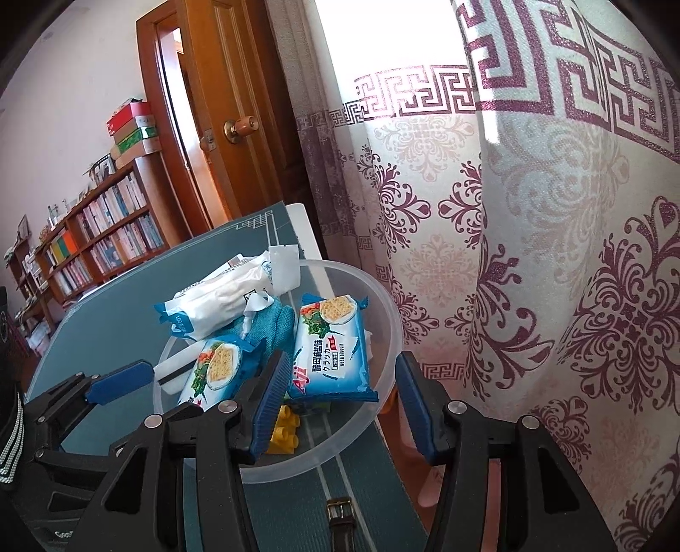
Prompt: Given point (510, 301) and point (208, 178), return the one farther from the camera. Tell me briefly.
Response: Checking point (510, 301) against point (208, 178), the farther from the camera turns out to be point (208, 178).

Prompt: Work out how far point (330, 359) is from the camera's viewpoint. Give it in centimeters. Tell me briefly.
Response: In this image, the depth of point (330, 359) is roughly 15.2 centimeters.

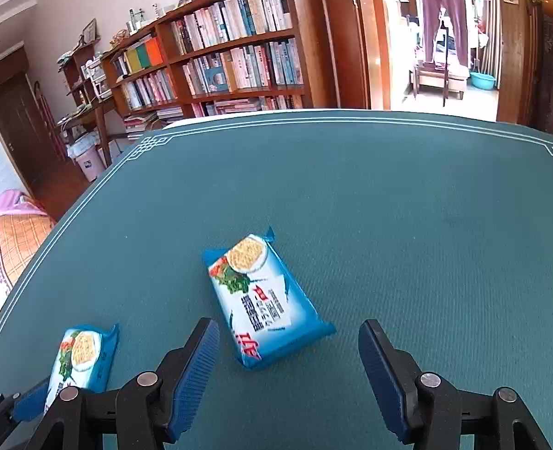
Prompt: Given point (163, 323) and point (406, 75), return the one farther from the camera. Tell me briefly.
Response: Checking point (163, 323) against point (406, 75), the farther from the camera turns out to be point (406, 75).

Prompt: Work out how far point (366, 435) is from the camera's viewpoint. Give it in centimeters. Tell me briefly.
Response: In this image, the depth of point (366, 435) is roughly 10.5 centimeters.

